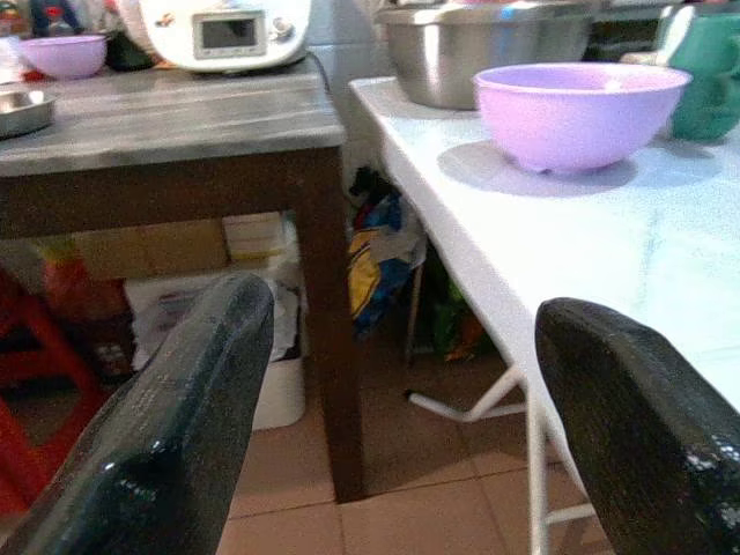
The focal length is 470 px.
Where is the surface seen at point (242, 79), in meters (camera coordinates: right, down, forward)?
(-0.219, -0.328, 0.782)

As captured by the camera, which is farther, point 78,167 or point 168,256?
point 168,256

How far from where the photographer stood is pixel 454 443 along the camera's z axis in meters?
1.018

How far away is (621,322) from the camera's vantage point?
80mm

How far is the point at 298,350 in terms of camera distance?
96.5 cm

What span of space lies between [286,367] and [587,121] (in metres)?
0.789

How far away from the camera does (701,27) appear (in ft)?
1.174

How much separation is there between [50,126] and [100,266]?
0.551 metres

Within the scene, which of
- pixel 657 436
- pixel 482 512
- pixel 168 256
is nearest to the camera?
pixel 657 436

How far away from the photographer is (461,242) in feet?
0.979

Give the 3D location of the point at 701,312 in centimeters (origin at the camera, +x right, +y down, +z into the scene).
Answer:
(14.2, 1.6, 20.1)

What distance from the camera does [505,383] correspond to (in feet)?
2.395

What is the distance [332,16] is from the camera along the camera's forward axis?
1070 mm

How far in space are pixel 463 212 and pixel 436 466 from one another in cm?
80.1

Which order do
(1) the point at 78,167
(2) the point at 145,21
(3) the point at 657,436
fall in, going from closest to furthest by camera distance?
(3) the point at 657,436, (1) the point at 78,167, (2) the point at 145,21

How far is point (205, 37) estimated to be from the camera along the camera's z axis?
0.788 metres

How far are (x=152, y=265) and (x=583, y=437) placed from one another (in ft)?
3.656

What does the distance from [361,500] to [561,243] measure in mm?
815

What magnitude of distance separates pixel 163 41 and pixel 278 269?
1.668ft

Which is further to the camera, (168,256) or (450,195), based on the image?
(168,256)

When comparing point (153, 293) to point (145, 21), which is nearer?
point (145, 21)

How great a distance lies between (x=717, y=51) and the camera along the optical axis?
355 mm

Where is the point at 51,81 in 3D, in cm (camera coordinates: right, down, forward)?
(-59.8, -36.1, 86.8)
